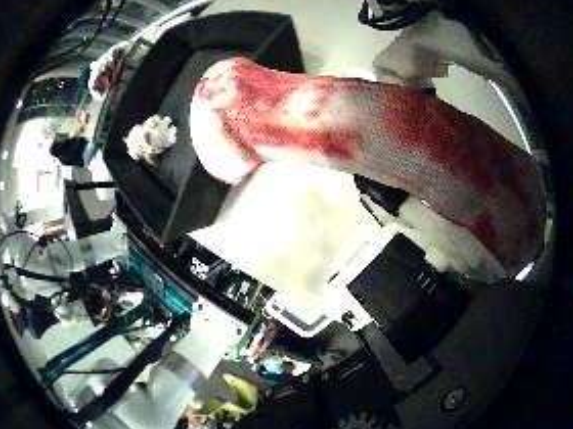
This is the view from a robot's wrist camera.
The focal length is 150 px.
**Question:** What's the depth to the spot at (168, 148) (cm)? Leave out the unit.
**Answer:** 32.0

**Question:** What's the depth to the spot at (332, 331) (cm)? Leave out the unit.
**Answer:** 103.1

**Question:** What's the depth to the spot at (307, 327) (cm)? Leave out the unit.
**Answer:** 91.1

